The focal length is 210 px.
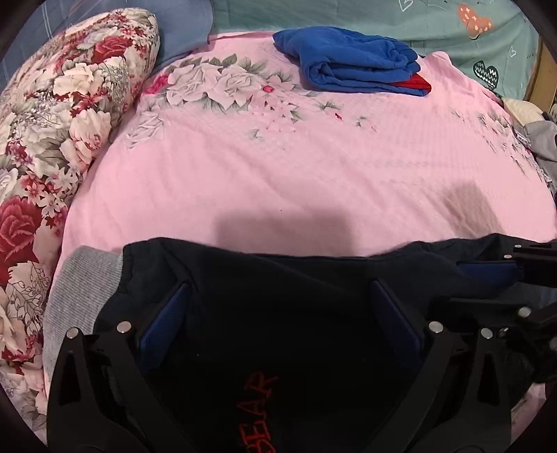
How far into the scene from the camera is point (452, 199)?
151 mm

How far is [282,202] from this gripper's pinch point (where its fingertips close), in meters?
0.053

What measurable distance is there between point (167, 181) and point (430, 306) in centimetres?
21.5

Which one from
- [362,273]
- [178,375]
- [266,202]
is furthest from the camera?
[266,202]

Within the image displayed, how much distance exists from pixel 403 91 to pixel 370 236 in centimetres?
24.8

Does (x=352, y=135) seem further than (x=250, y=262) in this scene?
Yes

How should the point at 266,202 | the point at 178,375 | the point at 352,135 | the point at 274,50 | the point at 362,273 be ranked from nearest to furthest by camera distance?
the point at 178,375, the point at 362,273, the point at 266,202, the point at 352,135, the point at 274,50

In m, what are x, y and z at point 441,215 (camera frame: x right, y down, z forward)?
(0.138, -0.006, 0.143)

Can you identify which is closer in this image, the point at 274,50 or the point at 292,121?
the point at 292,121

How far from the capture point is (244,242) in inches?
5.37

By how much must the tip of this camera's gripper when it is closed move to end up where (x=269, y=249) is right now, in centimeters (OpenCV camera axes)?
(-0.5, -1.8, 0.3)

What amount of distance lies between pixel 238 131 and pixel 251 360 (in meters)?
0.186

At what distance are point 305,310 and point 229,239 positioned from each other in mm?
67

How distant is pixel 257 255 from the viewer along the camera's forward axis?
129mm

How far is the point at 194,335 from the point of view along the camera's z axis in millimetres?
93

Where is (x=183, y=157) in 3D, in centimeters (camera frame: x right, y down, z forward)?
(-8.5, -5.9, 17.6)

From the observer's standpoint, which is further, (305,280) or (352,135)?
(352,135)

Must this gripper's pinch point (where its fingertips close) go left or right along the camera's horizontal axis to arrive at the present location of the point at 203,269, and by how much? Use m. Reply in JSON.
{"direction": "left", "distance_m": 0.041}

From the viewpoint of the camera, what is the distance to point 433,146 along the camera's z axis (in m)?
0.188

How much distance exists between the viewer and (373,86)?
0.220 meters

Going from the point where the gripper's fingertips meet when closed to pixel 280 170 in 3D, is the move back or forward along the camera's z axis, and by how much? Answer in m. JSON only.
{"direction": "forward", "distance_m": 0.034}

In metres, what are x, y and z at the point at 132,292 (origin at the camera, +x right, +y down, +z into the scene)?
(-0.081, 0.039, 0.095)

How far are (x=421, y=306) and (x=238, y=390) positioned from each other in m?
0.112

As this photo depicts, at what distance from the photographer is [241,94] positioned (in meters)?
0.217

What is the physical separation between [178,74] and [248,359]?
36.8 cm

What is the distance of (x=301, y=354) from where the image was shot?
0.304 feet

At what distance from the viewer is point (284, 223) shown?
142 mm
